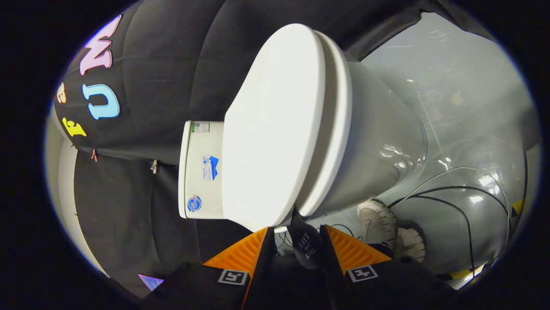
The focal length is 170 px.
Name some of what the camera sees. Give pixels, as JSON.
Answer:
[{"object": "grey floor", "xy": [452, 99]}]

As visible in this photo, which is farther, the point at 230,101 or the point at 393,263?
the point at 230,101

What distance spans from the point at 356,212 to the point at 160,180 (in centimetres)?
140.0

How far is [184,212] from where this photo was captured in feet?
1.446

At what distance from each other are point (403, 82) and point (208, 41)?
647 millimetres

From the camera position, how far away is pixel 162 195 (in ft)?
3.690

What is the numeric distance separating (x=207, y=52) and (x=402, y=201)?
2.805ft

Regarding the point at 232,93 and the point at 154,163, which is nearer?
the point at 232,93

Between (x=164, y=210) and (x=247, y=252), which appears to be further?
(x=164, y=210)

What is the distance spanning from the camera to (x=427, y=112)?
30.6 centimetres

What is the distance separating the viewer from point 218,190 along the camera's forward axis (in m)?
0.500

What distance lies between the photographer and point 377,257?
0.227 feet

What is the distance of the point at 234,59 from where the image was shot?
52.7 cm

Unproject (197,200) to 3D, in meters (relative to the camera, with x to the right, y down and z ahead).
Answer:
(-0.238, 0.156, 0.467)

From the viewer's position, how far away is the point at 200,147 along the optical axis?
54.8 centimetres

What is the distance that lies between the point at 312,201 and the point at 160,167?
4.865ft

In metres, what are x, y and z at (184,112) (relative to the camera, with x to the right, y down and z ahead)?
(-0.485, -0.256, 0.790)

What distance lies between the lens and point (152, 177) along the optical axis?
3.754 ft
